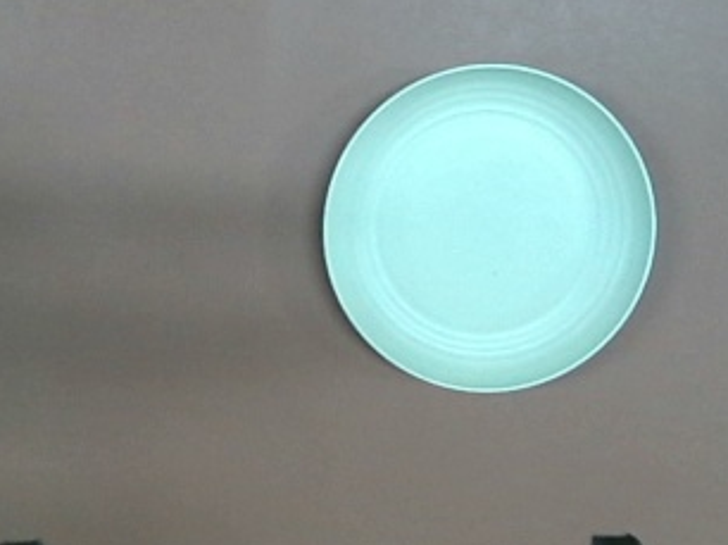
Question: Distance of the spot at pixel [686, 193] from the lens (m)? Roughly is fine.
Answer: around 0.63 metres

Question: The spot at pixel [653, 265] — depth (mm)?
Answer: around 640 millimetres

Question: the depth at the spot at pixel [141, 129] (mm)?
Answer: around 635 millimetres

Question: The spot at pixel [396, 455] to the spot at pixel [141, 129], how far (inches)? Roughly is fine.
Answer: around 12 inches

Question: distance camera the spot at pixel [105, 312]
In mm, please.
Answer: around 662 millimetres

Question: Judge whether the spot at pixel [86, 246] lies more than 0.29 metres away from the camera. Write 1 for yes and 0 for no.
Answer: 1

